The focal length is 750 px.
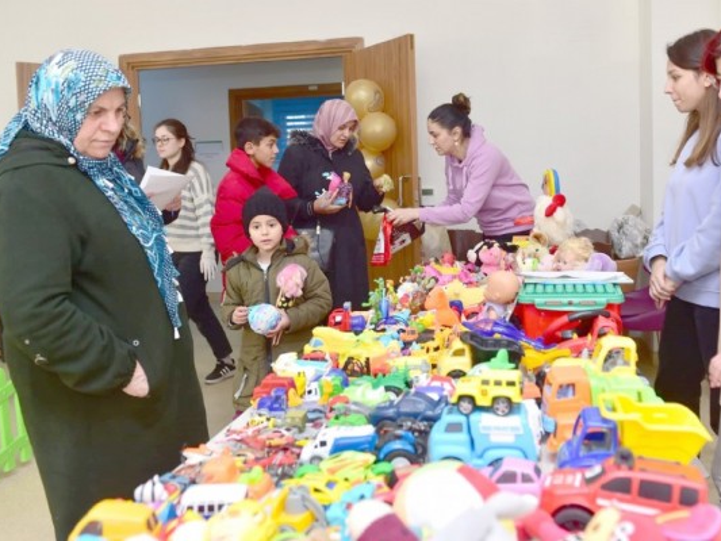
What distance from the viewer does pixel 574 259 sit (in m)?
2.36

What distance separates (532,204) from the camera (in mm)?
3440

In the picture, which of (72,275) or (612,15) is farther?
(612,15)

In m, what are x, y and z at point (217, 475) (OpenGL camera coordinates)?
(-0.23, -0.33, -1.22)

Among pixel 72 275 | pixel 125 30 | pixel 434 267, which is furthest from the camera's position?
pixel 125 30

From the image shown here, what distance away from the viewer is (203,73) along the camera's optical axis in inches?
300

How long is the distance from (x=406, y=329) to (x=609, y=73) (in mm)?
3550

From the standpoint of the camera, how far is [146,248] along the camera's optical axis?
1.64 meters

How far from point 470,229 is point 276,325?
9.96 feet

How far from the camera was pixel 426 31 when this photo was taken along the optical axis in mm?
5244

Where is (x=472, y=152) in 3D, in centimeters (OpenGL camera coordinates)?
(50, 52, -329)

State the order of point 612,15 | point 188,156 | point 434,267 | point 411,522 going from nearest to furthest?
point 411,522
point 434,267
point 188,156
point 612,15

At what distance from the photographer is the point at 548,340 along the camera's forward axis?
202 cm

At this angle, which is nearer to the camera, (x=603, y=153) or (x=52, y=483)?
(x=52, y=483)

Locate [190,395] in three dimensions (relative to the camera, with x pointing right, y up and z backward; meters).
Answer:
(-0.40, -0.30, -1.80)

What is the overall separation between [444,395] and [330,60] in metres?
6.45

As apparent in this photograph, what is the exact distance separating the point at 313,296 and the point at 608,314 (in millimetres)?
1047

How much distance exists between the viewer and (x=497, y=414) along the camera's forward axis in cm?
136

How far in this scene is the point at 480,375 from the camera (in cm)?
145

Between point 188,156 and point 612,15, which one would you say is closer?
point 188,156

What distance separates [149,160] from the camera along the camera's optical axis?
24.7ft

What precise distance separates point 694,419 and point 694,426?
3 centimetres

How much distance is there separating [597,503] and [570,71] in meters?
4.49
